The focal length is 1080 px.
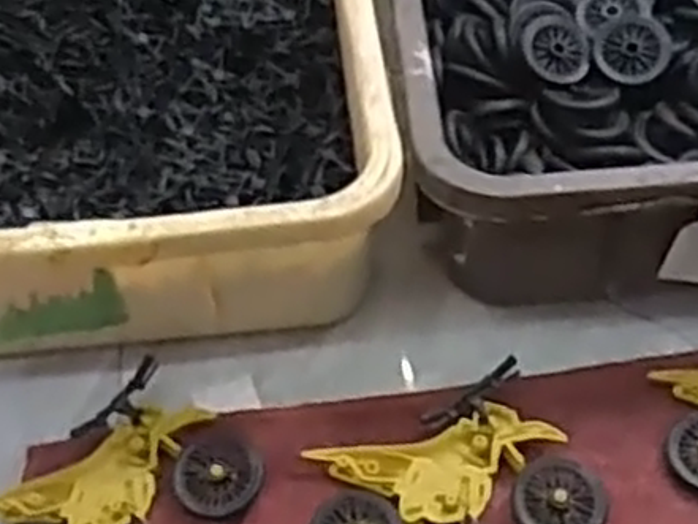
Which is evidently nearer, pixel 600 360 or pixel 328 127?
pixel 600 360

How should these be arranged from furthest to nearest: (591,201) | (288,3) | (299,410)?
(288,3) → (299,410) → (591,201)

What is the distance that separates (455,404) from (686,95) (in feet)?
0.641

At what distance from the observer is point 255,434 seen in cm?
47.8

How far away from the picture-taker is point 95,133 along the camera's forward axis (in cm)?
59.4

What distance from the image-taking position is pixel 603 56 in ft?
1.779

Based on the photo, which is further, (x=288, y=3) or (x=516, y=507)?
(x=288, y=3)

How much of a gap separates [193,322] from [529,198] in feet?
0.552

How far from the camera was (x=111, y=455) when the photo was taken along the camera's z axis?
0.472 m

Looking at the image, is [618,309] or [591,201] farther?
[618,309]

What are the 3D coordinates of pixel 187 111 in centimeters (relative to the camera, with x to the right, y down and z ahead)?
(-8.9, -8.3, 59.4)

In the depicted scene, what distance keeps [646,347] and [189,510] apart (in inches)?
8.75

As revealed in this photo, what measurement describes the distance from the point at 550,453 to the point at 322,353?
0.386ft

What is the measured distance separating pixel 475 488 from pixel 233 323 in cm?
13.6

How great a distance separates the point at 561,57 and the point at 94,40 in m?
0.259

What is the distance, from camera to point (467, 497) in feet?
1.491

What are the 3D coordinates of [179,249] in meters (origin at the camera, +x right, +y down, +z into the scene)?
(-0.070, -0.005, 0.447)

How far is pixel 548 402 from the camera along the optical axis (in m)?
0.480

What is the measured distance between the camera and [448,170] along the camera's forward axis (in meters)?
0.453

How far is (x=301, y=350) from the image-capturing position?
520 mm

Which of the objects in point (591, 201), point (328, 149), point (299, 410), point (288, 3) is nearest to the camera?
point (591, 201)

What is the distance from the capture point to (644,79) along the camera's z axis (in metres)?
0.536

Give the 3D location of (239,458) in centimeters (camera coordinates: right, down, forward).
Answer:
(-4.7, 8.4, 46.6)
